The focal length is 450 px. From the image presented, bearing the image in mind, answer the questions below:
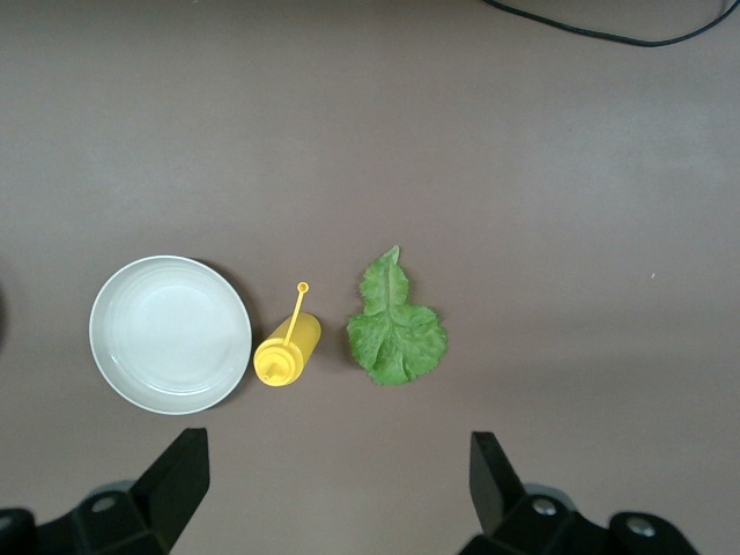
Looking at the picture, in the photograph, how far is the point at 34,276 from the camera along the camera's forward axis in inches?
21.94

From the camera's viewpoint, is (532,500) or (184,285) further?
(184,285)

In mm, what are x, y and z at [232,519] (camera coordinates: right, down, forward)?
(-187, 321, 593)

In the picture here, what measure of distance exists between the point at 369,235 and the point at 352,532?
15.56 inches

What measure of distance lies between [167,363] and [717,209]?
27.82 inches

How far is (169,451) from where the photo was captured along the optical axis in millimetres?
131

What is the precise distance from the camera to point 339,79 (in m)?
0.53

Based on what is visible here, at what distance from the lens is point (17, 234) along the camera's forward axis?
55.1cm

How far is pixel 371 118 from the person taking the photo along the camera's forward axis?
531mm

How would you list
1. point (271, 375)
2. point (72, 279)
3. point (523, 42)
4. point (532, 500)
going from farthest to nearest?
point (72, 279), point (523, 42), point (271, 375), point (532, 500)

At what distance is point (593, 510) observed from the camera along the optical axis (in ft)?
1.92

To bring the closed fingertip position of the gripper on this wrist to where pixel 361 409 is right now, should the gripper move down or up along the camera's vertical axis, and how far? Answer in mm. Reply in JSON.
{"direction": "down", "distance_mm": 108}

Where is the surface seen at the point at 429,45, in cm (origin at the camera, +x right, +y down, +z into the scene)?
(6.6, -27.4, 52.1)

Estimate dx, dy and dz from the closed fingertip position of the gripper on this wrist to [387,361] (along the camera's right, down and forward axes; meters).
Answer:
(0.029, 0.041, 0.385)

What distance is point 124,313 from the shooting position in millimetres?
553

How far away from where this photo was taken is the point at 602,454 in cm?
57.8

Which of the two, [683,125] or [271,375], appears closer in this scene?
[271,375]

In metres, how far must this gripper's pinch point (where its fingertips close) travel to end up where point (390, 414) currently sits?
0.43

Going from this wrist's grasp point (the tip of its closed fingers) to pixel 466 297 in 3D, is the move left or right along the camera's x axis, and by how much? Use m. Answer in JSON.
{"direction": "right", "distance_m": 0.127}

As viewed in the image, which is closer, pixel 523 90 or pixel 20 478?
pixel 523 90

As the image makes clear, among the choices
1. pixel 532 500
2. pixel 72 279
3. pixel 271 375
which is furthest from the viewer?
pixel 72 279

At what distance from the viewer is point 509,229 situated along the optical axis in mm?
545

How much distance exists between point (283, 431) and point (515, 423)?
0.980 feet

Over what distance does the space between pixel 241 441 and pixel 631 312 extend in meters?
0.52

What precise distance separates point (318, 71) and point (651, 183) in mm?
422

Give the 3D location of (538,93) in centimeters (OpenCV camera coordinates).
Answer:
(19.5, -22.0, 52.6)

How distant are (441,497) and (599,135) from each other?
0.50 metres
